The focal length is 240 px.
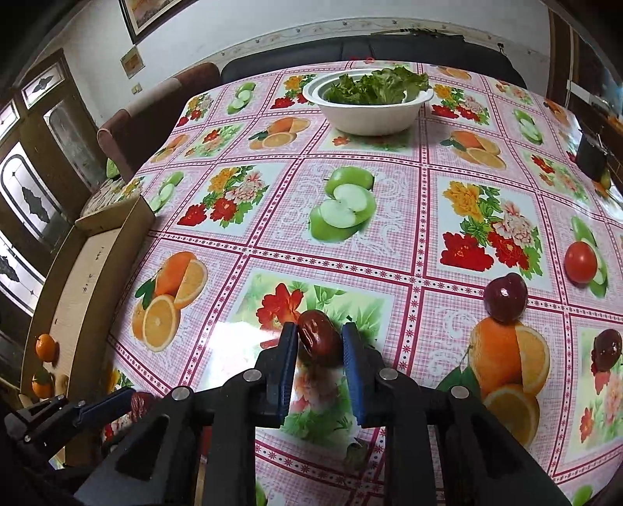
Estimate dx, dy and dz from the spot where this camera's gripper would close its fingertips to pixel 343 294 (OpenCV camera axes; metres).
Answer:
(0.014, -0.021, 0.013)

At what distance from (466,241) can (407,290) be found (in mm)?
61

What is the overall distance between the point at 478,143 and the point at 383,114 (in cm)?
13.0

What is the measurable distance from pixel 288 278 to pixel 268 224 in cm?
5.6

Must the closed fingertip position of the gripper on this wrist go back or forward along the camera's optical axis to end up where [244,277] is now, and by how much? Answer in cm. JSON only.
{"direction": "forward", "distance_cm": 3.5}

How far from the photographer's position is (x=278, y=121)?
29.8cm

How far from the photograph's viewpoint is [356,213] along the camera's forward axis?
0.577 ft

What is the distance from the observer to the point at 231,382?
73mm

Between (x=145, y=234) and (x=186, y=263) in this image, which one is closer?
(x=186, y=263)

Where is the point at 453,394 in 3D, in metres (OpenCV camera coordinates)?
(0.047, 0.044, 0.066)

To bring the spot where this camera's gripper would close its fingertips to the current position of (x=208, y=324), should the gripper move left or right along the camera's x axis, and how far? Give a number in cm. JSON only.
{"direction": "left", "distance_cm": 7.5}

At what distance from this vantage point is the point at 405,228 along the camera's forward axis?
0.160m

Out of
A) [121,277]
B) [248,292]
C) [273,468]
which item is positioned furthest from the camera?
[121,277]

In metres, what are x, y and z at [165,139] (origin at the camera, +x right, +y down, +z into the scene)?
(-0.900, -0.760, 1.055)

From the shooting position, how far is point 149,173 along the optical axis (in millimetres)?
316

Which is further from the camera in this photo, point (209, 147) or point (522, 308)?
point (209, 147)

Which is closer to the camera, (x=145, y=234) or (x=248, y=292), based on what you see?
(x=248, y=292)

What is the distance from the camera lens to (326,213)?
18.1cm

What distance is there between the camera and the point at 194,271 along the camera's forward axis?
176mm

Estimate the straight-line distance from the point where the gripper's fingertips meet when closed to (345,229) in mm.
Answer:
78

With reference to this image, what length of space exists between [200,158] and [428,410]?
1.205 feet

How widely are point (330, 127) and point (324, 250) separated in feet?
0.639

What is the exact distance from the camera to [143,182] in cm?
30.5

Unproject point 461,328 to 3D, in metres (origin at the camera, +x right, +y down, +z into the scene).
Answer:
(0.082, 0.035, 0.116)

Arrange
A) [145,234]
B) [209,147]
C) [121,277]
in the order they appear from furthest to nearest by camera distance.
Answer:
1. [209,147]
2. [145,234]
3. [121,277]

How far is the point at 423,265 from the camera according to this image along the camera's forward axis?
5.62 inches

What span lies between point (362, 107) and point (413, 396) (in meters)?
0.220
